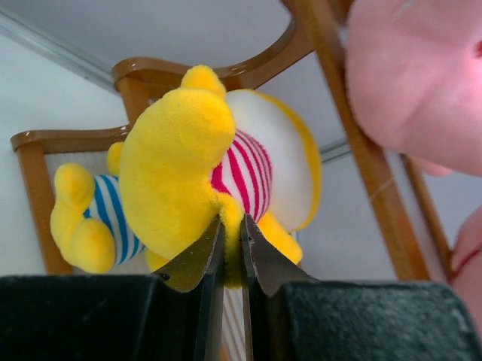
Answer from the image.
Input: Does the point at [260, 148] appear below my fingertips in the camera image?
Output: No.
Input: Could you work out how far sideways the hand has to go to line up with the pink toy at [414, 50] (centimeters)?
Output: Best guess: 7.5 cm right.
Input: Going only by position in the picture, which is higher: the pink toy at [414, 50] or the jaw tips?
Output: In the picture, the pink toy at [414, 50] appears higher than the jaw tips.
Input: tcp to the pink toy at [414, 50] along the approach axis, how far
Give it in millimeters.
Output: 38 mm.
